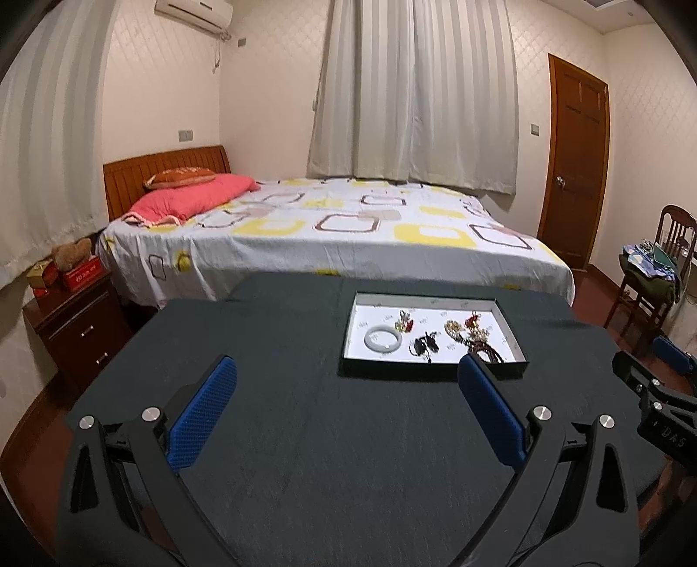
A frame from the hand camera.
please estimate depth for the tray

560 mm

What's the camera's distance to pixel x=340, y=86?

1657 mm

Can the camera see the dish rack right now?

No

